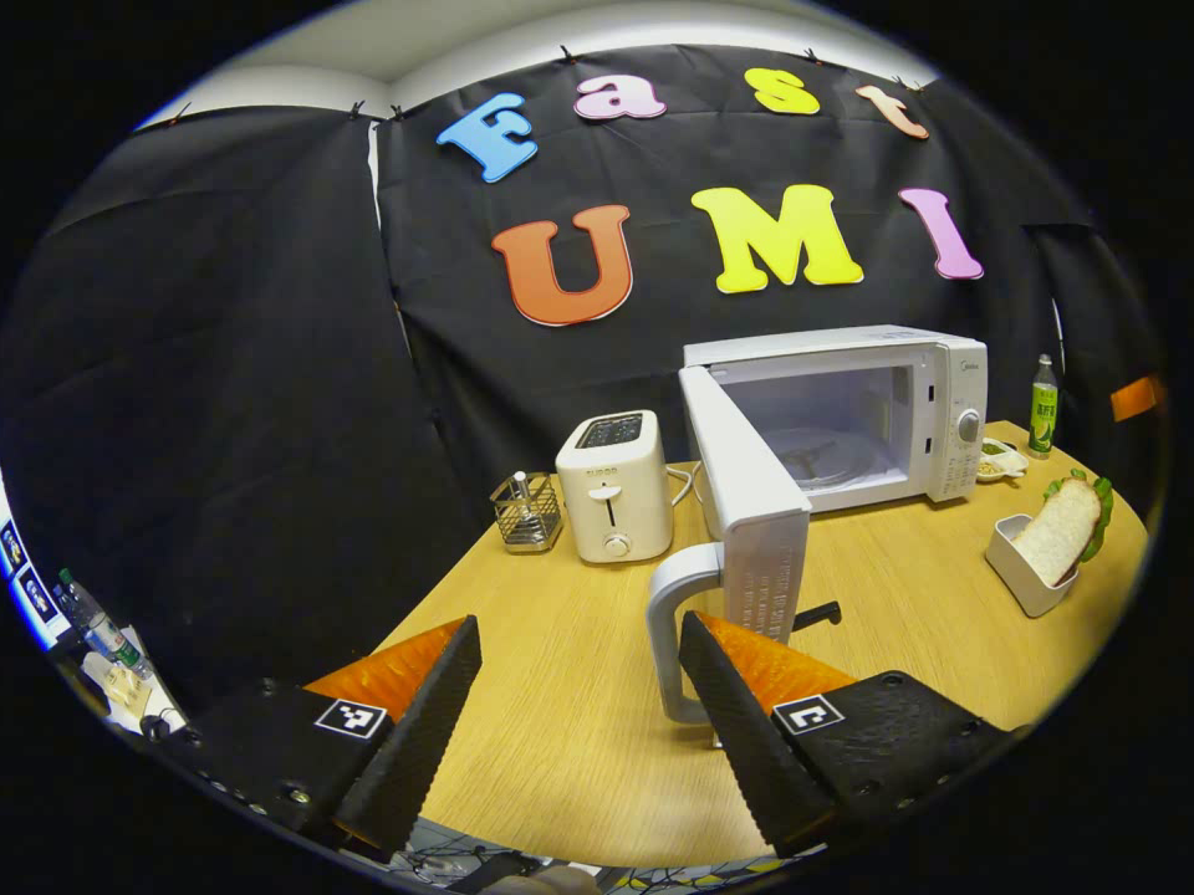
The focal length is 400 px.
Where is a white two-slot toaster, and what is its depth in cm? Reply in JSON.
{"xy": [610, 458], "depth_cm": 42.9}
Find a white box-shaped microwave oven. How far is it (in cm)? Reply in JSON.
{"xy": [858, 395], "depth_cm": 52.8}
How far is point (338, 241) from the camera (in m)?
0.602
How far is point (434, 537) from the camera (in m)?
0.835
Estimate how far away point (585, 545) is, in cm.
47.0
